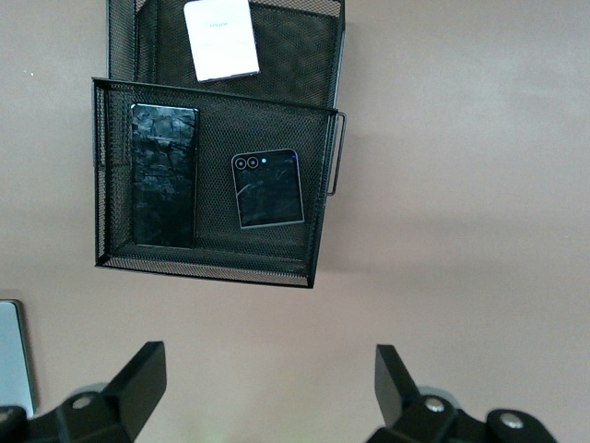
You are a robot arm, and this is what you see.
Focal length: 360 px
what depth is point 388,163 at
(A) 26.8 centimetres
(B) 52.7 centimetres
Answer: B
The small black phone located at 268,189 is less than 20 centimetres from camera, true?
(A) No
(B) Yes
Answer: A
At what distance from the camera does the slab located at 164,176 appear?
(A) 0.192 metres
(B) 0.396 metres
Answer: B
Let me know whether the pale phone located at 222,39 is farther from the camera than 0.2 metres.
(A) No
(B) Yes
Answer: B
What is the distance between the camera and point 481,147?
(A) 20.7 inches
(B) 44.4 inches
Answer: A
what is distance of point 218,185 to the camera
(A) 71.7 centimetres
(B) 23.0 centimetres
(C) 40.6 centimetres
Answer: C
